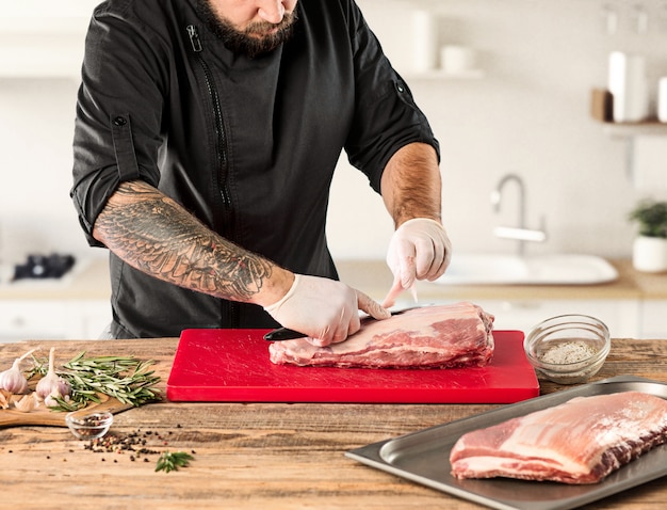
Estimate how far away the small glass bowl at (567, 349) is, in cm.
202.7
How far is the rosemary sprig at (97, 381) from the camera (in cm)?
195.9
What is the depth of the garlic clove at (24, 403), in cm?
179.9
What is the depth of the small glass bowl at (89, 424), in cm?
169.3
